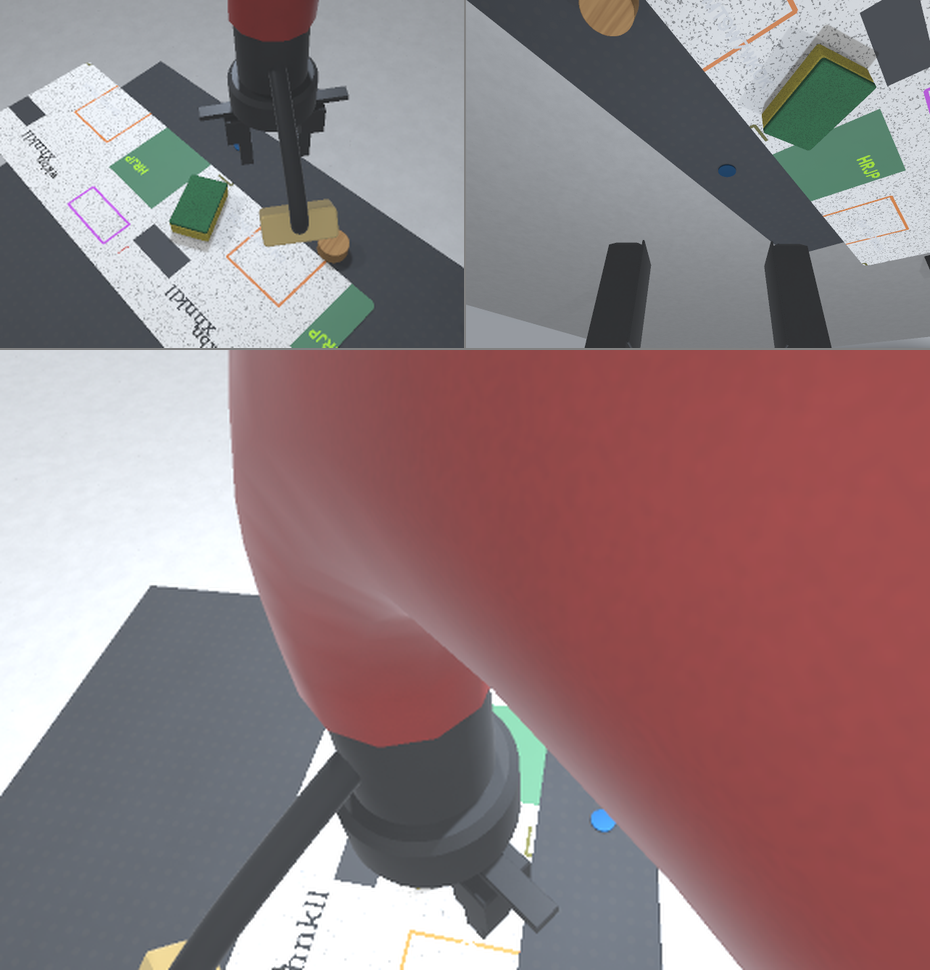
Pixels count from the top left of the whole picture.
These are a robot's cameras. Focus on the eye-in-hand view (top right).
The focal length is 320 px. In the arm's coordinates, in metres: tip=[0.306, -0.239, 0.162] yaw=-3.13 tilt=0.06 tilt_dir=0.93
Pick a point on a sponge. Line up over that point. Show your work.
Sponge: pixel (817, 98)
Spot straight below the gripper: (717, 11)
Error right in the image ≈ 0.087 m
Error up in the image ≈ -0.060 m
Image right, in the arm's axes = (cos(yaw), sin(yaw)) = (cos(-3.13), sin(-3.13)) = (-1.000, -0.012)
Image up, in the arm's axes = (-sin(yaw), cos(yaw)) = (0.012, -1.000)
Move = error right × image right + error up × image up = 0.087 × (-1.000, -0.012) + (-0.060) × (0.012, -1.000) = (-0.088, 0.059) m
Target = tip + move = (0.306, -0.239) + (-0.088, 0.059) = (0.218, -0.180) m
Distance to move = √((-0.088)² + 0.059²) = 0.106 m
Lined up to begin with (within 0.02 m)? 0.106 ≥ 0.02, so no
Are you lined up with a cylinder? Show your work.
Cylinder: pixel (610, 15)
Spot straight below the gripper: (717, 11)
Error right in the image ≈ -0.080 m
Error up in the image ≈ 0.005 m
Image right, in the arm's axes = (cos(yaw), sin(yaw)) = (cos(-3.13), sin(-3.13)) = (-1.000, -0.012)
Image up, in the arm's axes = (-sin(yaw), cos(yaw)) = (0.012, -1.000)
Move = error right × image right + error up × image up = -0.080 × (-1.000, -0.012) + 0.005 × (0.012, -1.000) = (0.080, -0.004) m
Target = tip + move = (0.306, -0.239) + (0.080, -0.004) = (0.386, -0.243) m
Distance to move = √(0.080² + (-0.004)²) = 0.080 m
Lined up (within 0.02 m)? 0.080 ≥ 0.02, so no
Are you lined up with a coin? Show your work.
Coin: pixel (727, 170)
Spot straight below the gripper: (717, 11)
Error right in the image ≈ 0.017 m
Error up in the image ≈ -0.190 m
Image right, in the arm's axes = (cos(yaw), sin(yaw)) = (cos(-3.13), sin(-3.13)) = (-1.000, -0.012)
Image up, in the arm's axes = (-sin(yaw), cos(yaw)) = (0.012, -1.000)
Move = error right × image right + error up × image up = 0.017 × (-1.000, -0.012) + (-0.190) × (0.012, -1.000) = (-0.019, 0.190) m
Target = tip + move = (0.306, -0.239) + (-0.019, 0.190) = (0.287, -0.049) m
Distance to move = √((-0.019)² + 0.190²) = 0.191 m
Lined up (within 0.02 m)? 0.191 ≥ 0.02, so no
